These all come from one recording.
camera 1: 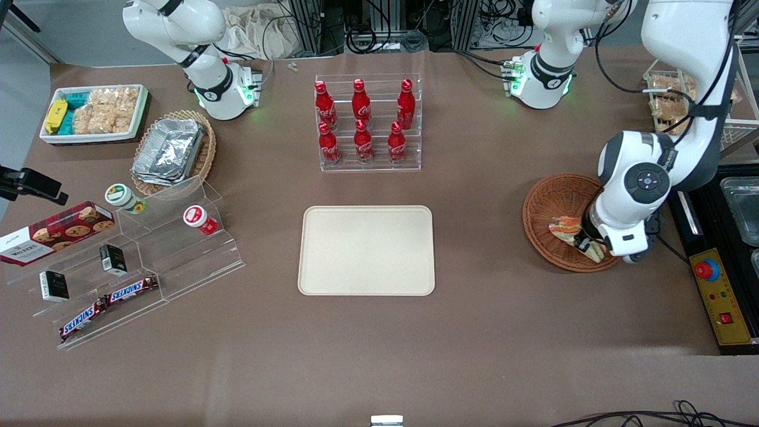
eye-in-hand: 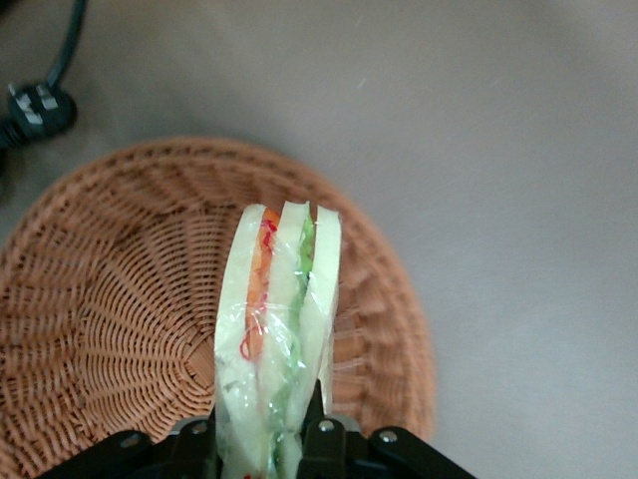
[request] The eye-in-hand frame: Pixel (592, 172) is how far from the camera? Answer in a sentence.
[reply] The z-distance from the camera to pixel (592, 172) is 255 mm.
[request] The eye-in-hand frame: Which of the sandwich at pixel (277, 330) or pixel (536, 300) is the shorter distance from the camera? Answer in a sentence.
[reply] Comparing the sandwich at pixel (277, 330) with pixel (536, 300), the nearer to the camera is the sandwich at pixel (277, 330).
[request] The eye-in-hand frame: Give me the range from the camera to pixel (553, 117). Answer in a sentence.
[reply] Seen from the camera, pixel (553, 117) lies at a depth of 256 mm.
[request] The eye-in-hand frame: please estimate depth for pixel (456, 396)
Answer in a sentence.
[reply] By my estimate, pixel (456, 396) is 268 mm from the camera.
